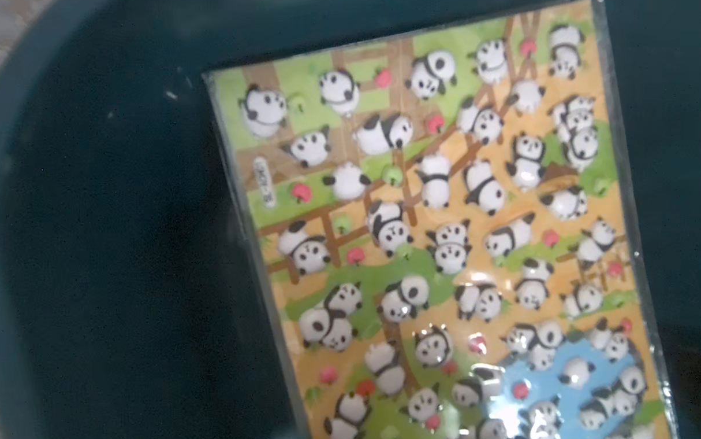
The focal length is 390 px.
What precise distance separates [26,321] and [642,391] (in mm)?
130

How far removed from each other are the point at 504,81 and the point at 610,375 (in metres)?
0.074

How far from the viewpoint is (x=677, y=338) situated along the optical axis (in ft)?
0.341

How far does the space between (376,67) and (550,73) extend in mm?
44

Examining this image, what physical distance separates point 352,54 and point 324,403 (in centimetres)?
7.5

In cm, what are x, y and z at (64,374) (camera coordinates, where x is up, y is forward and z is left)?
(-2.6, 7.7, 4.9)

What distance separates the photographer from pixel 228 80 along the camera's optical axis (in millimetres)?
91

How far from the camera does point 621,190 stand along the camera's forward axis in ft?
0.302

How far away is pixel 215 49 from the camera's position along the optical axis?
92mm

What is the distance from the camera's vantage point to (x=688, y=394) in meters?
0.098

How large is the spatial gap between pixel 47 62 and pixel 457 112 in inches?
3.01

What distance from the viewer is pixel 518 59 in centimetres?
9.2

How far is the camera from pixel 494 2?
0.314 feet

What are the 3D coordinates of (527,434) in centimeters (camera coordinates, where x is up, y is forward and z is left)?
(-5.0, 9.0, -4.4)

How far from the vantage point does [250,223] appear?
0.299ft

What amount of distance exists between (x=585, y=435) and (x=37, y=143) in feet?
0.419

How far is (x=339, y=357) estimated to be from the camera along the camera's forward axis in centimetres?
9.1

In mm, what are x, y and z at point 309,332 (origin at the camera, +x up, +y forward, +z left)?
(-24, 91, 9)
